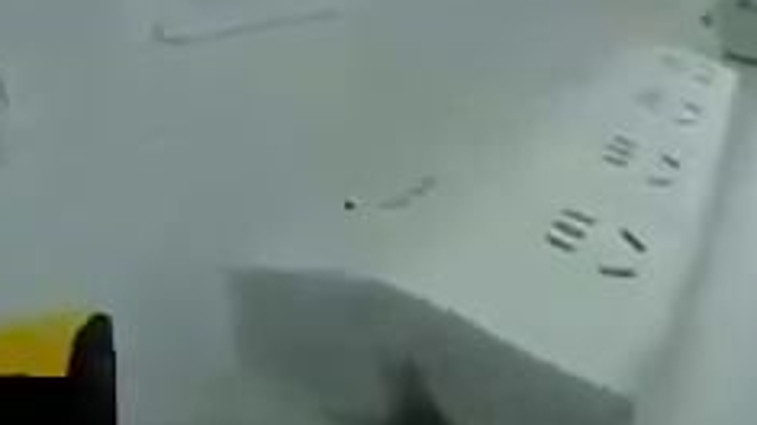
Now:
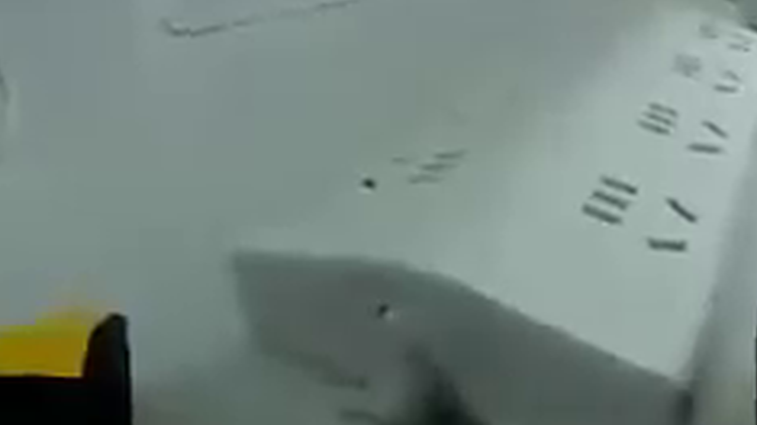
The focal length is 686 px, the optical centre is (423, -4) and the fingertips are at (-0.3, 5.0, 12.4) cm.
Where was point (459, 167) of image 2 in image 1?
[433, 192]
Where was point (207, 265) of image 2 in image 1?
[195, 277]
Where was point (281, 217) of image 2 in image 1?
[266, 233]
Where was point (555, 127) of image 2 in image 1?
[524, 154]
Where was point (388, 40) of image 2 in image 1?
[372, 56]
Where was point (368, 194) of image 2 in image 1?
[349, 215]
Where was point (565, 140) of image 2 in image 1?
[531, 168]
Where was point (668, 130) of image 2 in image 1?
[627, 162]
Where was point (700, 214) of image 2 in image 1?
[650, 244]
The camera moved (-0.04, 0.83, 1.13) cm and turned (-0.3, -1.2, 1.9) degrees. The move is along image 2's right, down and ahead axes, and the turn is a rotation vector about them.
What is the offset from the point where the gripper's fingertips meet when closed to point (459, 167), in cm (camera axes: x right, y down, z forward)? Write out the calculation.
Same point in image 1: (433, 192)
Lens distortion: too large to triangulate
Estimated depth ≈ 14.6 cm
Right of the camera = (x − centre x) × depth ÷ focal length = (459 − 423) × 14.6 ÷ 686 = 0.8 cm
Down from the camera = (y − centre y) × depth ÷ focal length = (167 − (-4)) × 14.6 ÷ 686 = 3.6 cm
Offset = (right, down, depth) − fingertips = (0.8, 3.6, 14.6) − (-0.3, 5.0, 12.4) = (1.1, -1.4, 2.2) cm
Would the fingertips close on that exact spot? no
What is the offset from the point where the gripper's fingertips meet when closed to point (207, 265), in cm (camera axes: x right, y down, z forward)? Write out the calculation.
Same point in image 1: (195, 277)
Lens distortion: too large to triangulate
Estimated depth ≈ 15.6 cm
Right of the camera ≈ -5.4 cm
Down from the camera ≈ 6.7 cm
Offset = (right, down, depth) − fingertips = (-5.4, 6.7, 15.6) − (-0.3, 5.0, 12.4) = (-5.1, 1.7, 3.2) cm
Would the fingertips close on that exact spot? no
